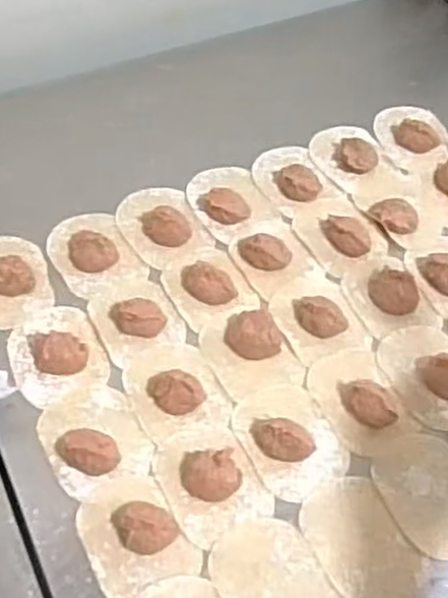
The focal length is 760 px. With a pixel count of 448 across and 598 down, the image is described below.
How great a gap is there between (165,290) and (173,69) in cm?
25.4

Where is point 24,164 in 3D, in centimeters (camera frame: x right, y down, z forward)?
(-18.3, -12.4, 68.0)

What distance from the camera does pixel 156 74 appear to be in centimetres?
75.6

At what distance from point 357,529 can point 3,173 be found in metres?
0.416

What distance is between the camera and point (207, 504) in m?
0.562

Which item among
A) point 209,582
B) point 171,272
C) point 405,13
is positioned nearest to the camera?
point 209,582

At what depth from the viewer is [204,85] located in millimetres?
763

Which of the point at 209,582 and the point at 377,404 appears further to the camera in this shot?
the point at 377,404

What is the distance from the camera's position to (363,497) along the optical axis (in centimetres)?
58.8

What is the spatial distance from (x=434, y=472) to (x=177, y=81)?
43.6 cm

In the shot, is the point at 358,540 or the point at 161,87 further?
the point at 161,87

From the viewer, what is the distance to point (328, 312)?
636 mm

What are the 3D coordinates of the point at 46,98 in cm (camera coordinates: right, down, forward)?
(-17.3, -19.5, 71.5)

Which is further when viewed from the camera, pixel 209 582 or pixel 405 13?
pixel 405 13

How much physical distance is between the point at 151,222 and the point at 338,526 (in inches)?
11.15

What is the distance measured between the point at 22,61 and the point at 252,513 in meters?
0.493

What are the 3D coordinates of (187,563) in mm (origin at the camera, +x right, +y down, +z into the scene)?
(-26, 181, 542)

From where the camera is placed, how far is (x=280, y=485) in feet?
1.901

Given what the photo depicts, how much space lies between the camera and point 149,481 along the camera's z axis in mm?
564

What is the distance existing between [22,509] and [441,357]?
0.343 m

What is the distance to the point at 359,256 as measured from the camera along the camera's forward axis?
683 millimetres

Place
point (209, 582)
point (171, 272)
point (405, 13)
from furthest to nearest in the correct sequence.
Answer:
point (405, 13), point (171, 272), point (209, 582)

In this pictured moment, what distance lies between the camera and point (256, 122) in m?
0.764
